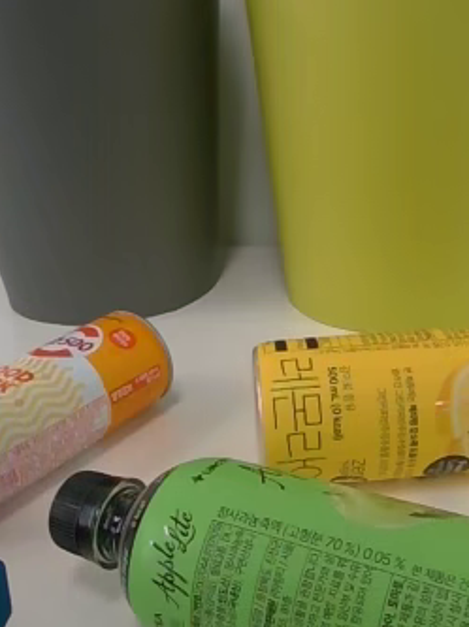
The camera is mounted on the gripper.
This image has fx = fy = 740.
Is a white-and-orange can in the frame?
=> yes
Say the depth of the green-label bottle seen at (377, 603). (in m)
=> 0.186
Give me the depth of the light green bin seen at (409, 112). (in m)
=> 0.396
